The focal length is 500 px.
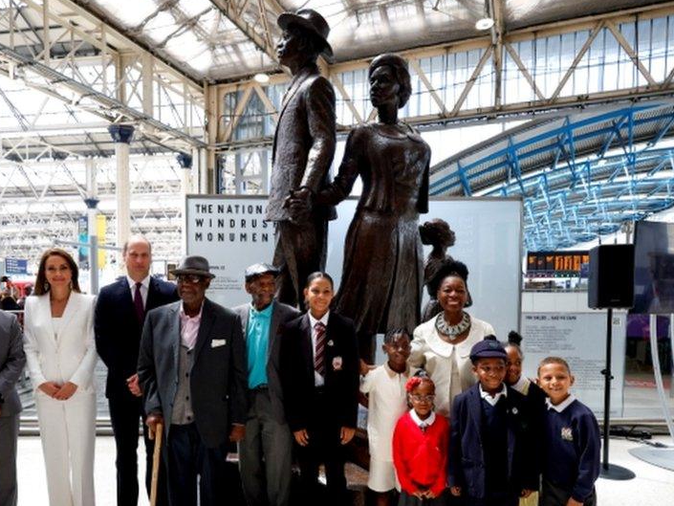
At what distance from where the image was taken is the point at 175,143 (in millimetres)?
13843

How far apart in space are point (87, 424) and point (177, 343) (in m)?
0.93

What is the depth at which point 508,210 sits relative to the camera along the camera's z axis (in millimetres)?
6292

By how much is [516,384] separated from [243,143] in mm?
10904

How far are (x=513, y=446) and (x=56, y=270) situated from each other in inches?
111

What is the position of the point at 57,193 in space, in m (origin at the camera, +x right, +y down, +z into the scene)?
(-13.19, -2.80, 22.75)

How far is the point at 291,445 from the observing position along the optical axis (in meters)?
2.89

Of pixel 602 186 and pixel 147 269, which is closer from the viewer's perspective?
pixel 147 269

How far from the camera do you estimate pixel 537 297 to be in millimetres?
9824

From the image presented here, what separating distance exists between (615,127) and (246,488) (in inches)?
614

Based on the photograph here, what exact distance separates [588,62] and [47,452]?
12.1 metres

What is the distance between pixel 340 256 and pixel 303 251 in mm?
3152

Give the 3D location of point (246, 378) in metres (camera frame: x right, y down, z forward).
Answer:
(-0.53, 0.72, 2.87)

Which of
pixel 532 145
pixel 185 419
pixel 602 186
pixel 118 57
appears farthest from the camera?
pixel 602 186

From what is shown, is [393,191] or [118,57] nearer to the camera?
[393,191]

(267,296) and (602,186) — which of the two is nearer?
(267,296)

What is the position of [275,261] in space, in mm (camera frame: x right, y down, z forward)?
(-402, 55, 3235)

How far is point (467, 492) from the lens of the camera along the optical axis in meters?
2.74

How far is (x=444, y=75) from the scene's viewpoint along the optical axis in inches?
473

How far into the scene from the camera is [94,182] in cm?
1869

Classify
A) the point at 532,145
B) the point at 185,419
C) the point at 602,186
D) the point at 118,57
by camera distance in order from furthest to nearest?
the point at 602,186, the point at 532,145, the point at 118,57, the point at 185,419

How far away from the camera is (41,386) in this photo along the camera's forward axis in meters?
2.95

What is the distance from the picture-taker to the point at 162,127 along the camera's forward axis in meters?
11.6
